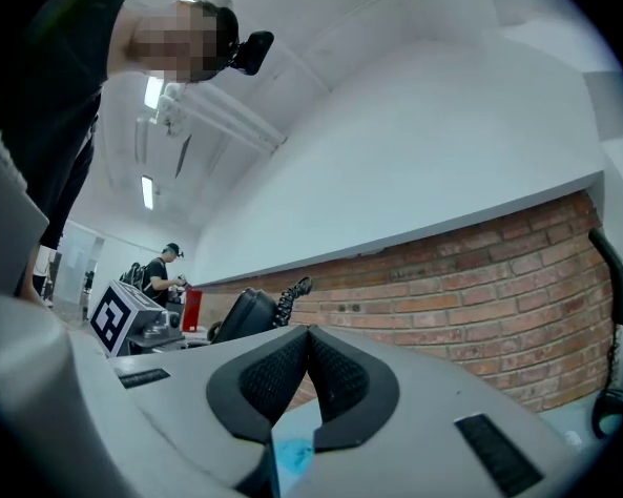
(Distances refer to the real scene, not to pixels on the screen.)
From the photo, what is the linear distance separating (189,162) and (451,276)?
130.86 inches

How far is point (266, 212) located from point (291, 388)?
1224 mm

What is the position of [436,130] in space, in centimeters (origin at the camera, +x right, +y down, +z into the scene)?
(48.2, -45.3, 42.7)

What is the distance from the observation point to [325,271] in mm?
802

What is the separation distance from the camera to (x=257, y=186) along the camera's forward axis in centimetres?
158.3

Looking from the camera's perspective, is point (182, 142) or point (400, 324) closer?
point (400, 324)

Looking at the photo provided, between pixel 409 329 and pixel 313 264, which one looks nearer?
pixel 409 329

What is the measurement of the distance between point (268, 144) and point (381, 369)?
1979 millimetres

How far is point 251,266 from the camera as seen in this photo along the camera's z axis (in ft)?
3.63

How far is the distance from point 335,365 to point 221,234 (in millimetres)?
2417

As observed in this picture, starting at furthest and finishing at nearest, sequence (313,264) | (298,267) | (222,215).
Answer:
(222,215)
(298,267)
(313,264)

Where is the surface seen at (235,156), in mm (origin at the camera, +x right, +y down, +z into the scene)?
(-1130, -1383, 2030)

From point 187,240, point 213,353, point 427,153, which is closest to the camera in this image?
point 213,353

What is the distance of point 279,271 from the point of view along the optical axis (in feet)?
3.50

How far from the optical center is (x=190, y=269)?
3.69 meters

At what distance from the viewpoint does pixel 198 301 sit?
1676mm

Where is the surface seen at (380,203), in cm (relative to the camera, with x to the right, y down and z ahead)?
(25.3, -16.6, 53.8)

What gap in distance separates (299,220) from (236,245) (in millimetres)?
910

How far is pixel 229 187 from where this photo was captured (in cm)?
267.7

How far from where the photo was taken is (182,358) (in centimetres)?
5.1

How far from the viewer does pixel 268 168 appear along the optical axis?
1.54 metres

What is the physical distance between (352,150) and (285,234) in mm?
587

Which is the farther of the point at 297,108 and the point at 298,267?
the point at 297,108
